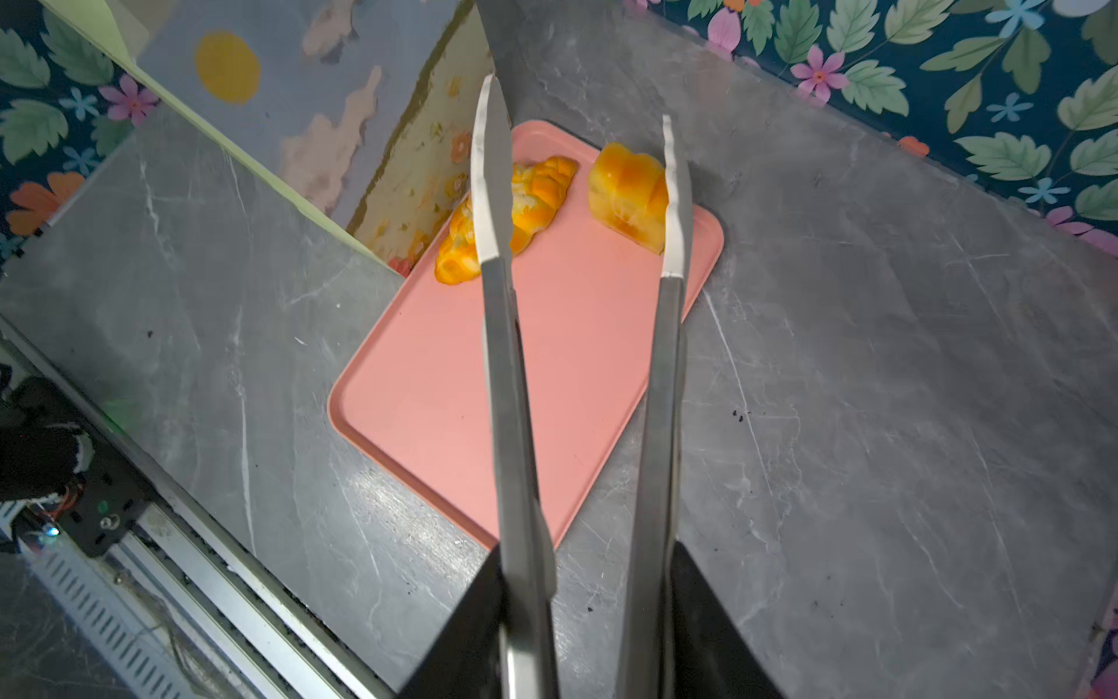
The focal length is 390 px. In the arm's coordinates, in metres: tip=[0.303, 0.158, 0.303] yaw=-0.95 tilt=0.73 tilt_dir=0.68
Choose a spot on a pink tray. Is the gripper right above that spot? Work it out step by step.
Pink tray: pixel (409, 403)
Where the gripper would land: (597, 481)
Offset right in the picture ≈ -0.191 m
Offset up in the picture ≈ 0.070 m
Picture right, in the arm's axes = (cos(yaw), sin(yaw)) = (cos(-0.95), sin(-0.95)) = (0.582, -0.813)
Picture up, in the arm's axes = (-sin(yaw), cos(yaw)) = (0.813, 0.582)
Move = offset right × picture right + offset up × picture up = -0.191 × (0.582, -0.813) + 0.070 × (0.813, 0.582) = (-0.054, 0.196) m
New position = tip + move = (0.303, 0.158) + (-0.054, 0.196) = (0.249, 0.354) m
Distance to move = √((-0.054)² + 0.196²) = 0.203 m
Lined up (within 0.02 m)? 0.203 ≥ 0.02, so no
